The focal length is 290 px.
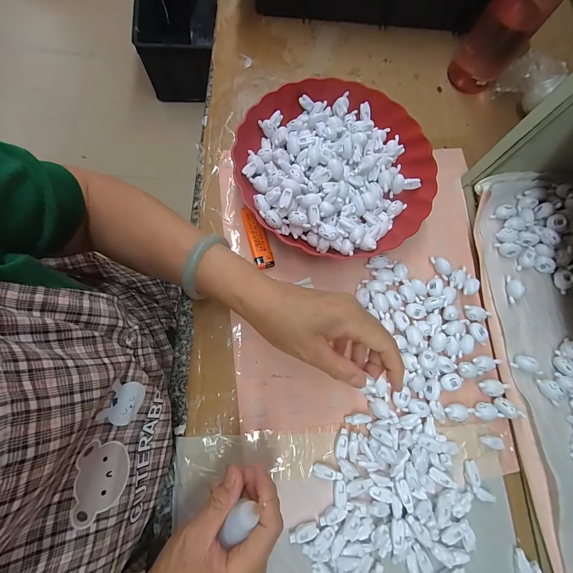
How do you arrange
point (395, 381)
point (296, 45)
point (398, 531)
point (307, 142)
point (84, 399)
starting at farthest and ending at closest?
1. point (296, 45)
2. point (307, 142)
3. point (398, 531)
4. point (395, 381)
5. point (84, 399)

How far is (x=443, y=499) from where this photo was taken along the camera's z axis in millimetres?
294

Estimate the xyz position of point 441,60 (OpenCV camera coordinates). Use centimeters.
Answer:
(25.6, -37.4, 47.3)

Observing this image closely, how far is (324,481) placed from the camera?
11.80 inches

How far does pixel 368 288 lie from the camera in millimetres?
346

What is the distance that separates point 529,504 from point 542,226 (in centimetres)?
32.3

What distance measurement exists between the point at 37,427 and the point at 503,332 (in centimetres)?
43.8

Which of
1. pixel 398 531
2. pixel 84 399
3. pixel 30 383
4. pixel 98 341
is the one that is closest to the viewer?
pixel 30 383

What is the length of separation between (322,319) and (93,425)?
0.591 feet

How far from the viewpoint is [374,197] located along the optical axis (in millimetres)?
357

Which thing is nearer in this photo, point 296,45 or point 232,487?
point 232,487

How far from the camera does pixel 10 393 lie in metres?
0.143

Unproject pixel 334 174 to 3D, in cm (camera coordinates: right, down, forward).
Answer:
(5.5, -12.9, 32.9)

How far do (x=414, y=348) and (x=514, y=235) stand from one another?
19.9 cm

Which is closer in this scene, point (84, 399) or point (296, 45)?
point (84, 399)

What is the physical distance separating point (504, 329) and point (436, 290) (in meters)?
0.091

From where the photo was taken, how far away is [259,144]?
0.381m

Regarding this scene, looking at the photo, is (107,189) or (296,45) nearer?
(107,189)

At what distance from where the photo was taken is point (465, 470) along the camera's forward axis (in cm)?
31.2

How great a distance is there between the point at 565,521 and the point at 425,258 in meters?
0.305

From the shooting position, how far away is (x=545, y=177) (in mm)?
385

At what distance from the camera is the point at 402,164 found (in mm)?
389

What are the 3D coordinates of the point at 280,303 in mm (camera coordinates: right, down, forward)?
(-5, 14, 232)
